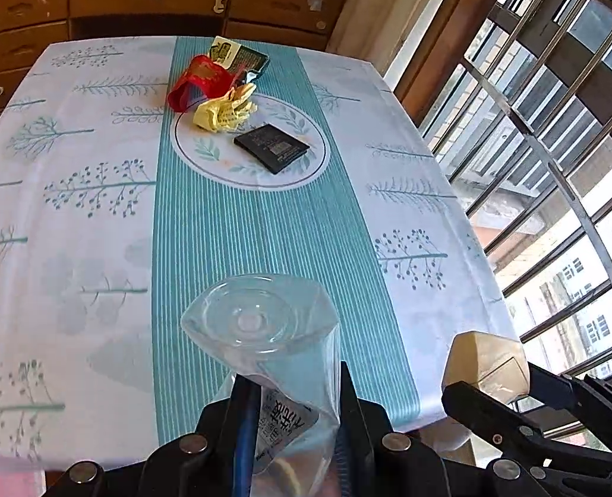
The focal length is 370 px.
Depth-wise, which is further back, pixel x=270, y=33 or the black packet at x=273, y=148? pixel x=270, y=33
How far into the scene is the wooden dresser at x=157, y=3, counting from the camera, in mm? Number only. 860
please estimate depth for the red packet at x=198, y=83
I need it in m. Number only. 0.412
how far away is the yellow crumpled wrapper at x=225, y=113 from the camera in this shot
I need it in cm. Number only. 42.3
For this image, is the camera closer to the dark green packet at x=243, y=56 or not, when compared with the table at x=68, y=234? no
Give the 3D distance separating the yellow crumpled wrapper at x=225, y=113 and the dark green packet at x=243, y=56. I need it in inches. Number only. 6.4
